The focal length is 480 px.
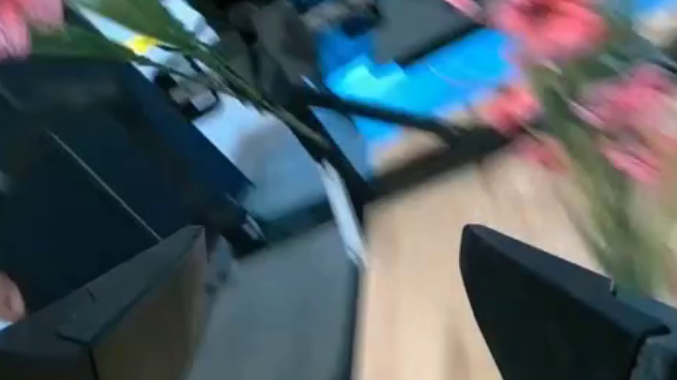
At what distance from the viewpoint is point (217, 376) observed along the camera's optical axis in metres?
0.686

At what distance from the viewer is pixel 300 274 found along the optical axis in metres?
0.753

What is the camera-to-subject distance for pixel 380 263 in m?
0.668

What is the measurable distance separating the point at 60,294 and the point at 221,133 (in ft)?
6.467

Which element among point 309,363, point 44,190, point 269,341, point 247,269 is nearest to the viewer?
point 309,363

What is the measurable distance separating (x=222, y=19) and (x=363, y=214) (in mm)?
471

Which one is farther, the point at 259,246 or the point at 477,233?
the point at 259,246

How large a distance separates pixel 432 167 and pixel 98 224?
1969mm

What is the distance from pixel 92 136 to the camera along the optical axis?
2291 millimetres

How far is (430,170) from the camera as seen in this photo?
2.417 ft

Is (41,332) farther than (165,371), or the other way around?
(165,371)

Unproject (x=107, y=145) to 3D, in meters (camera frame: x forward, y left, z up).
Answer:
(2.347, 1.198, 0.229)

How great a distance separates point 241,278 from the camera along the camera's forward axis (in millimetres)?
843

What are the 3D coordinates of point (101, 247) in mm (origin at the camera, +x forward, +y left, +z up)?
(2173, 1127, -276)

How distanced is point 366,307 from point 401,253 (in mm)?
90

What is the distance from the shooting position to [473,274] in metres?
0.104

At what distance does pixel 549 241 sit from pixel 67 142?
2262 mm

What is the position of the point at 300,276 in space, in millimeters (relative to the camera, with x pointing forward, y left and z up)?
(750, 61, -136)

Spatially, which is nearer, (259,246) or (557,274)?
(557,274)

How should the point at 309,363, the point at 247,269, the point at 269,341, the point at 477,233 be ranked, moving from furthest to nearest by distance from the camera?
1. the point at 247,269
2. the point at 269,341
3. the point at 309,363
4. the point at 477,233

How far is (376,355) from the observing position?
558mm

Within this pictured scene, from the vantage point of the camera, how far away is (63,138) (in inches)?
85.34

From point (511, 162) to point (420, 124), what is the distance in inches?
5.20
